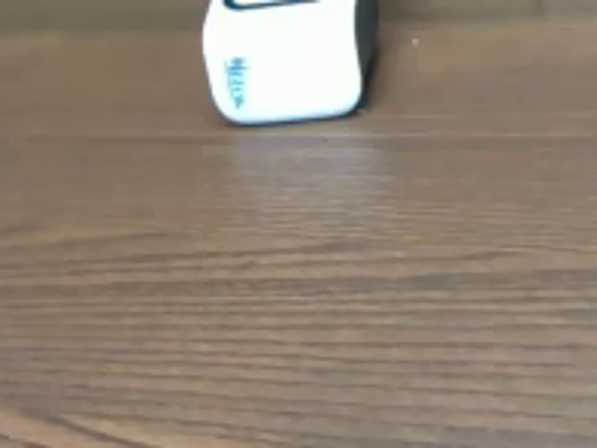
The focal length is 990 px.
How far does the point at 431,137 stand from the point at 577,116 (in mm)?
78

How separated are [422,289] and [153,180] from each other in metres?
0.198

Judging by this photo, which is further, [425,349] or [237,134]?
[237,134]

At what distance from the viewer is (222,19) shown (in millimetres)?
564

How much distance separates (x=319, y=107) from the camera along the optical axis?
564 millimetres

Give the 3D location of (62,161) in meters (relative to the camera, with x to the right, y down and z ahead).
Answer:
(-0.139, -0.038, 0.601)

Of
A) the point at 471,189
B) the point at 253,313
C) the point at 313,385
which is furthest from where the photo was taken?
the point at 471,189

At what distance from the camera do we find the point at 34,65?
758 mm

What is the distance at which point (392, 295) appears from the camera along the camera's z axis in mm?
420

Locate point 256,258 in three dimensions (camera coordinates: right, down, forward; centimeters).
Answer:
(-1.8, 1.5, 46.8)

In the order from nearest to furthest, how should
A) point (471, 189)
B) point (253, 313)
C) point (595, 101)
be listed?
point (253, 313) < point (471, 189) < point (595, 101)

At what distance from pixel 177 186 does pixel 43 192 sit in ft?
0.270

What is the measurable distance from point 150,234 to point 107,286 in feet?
0.132

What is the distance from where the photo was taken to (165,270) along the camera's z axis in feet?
1.561

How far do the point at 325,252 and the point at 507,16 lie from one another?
274mm

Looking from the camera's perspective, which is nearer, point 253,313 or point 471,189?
point 253,313

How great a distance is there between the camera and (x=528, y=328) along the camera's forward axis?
0.384 m

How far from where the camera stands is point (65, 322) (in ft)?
1.505

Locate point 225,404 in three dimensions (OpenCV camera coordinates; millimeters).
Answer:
(-26, 68, 388)

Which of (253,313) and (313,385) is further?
(253,313)

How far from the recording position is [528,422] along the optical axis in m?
0.344

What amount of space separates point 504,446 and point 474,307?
0.076 metres

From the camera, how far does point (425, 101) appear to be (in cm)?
56.3
